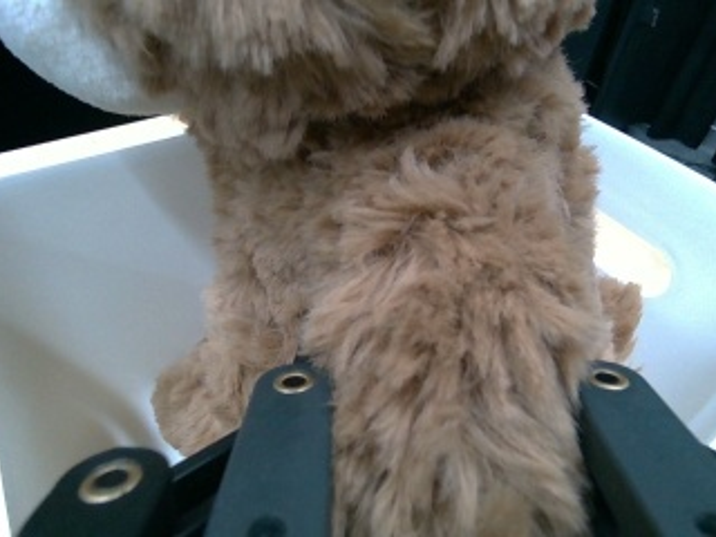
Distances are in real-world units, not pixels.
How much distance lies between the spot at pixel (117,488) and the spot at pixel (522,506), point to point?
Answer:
The distance is about 1.9 inches.
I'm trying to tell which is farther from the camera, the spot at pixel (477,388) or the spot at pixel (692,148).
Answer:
the spot at pixel (692,148)
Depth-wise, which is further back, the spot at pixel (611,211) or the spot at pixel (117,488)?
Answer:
The spot at pixel (611,211), it's more distant.
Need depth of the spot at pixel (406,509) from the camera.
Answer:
It's 2.4 inches away.
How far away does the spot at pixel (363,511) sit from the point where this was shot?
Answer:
Estimated at 2.5 inches.
